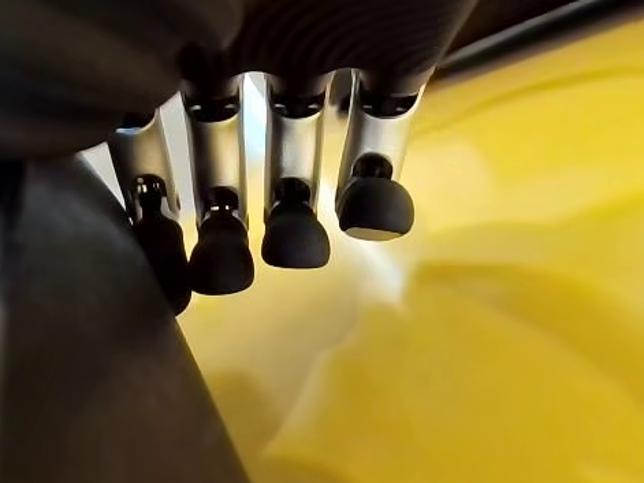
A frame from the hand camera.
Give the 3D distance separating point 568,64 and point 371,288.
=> 0.120 m
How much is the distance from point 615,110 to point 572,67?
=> 0.025 m
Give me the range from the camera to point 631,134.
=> 0.178 m
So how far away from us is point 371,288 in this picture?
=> 0.191 m
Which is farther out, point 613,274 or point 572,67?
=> Point 572,67
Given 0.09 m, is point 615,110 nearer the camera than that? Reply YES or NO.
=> NO
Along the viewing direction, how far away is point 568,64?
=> 0.194 m
